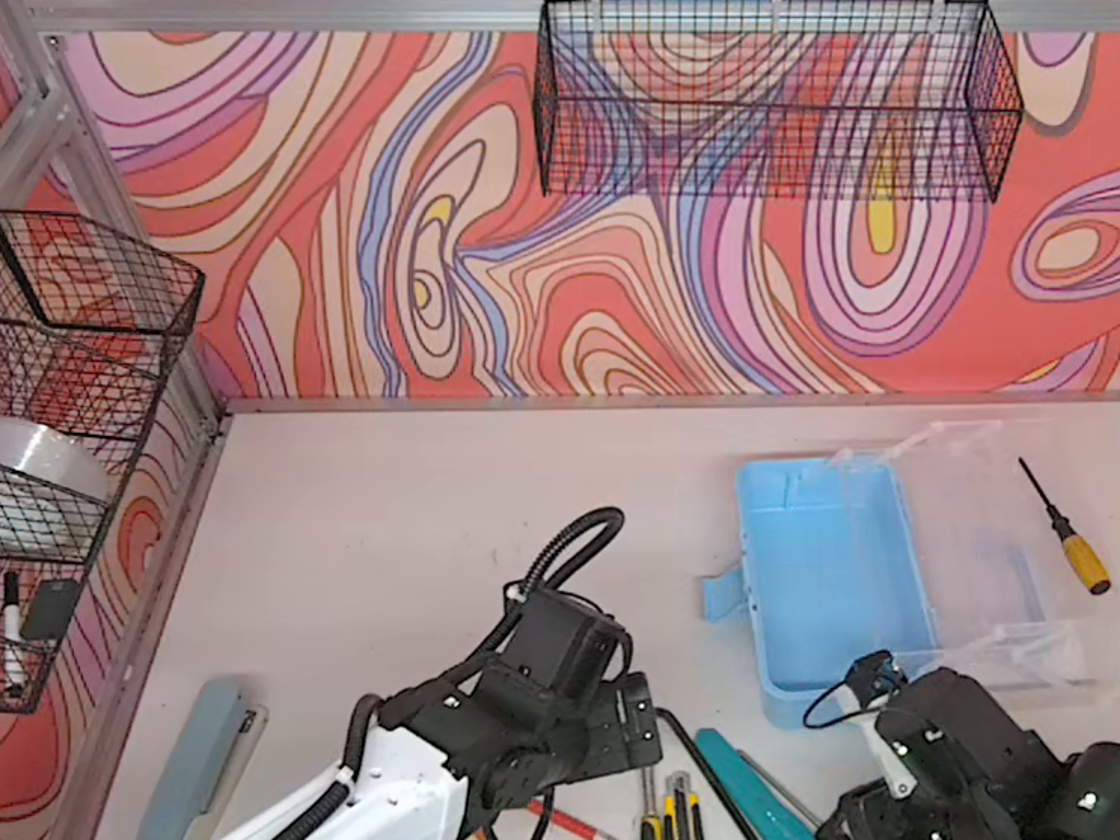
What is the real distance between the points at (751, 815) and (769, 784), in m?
0.035
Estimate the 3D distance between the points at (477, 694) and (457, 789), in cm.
10.1
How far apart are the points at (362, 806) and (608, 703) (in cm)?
25.9
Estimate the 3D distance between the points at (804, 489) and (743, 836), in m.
0.359
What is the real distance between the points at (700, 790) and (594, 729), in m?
0.204
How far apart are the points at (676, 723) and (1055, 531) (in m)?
0.378
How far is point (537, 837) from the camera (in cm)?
74.5
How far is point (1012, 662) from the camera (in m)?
0.927
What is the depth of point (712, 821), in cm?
92.6
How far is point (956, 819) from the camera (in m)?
0.668
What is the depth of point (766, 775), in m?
0.948
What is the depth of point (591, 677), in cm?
68.4
